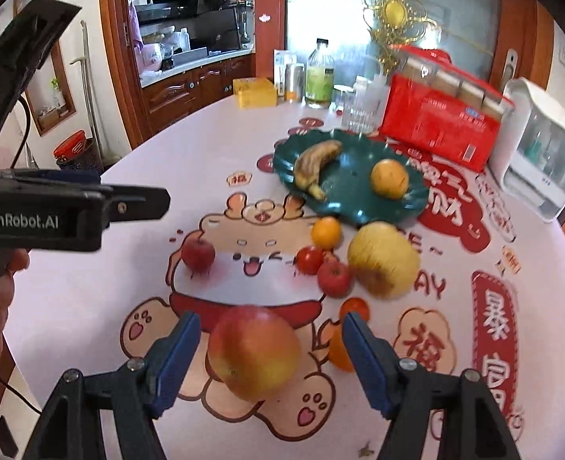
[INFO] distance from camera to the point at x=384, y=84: 48.0 centimetres.
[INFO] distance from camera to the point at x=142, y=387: 5.9 centimetres.
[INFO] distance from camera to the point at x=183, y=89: 128.1 centimetres.
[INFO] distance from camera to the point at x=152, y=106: 111.5 centimetres.
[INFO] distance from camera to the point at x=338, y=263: 22.1 centimetres.
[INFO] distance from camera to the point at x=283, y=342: 14.4 centimetres.
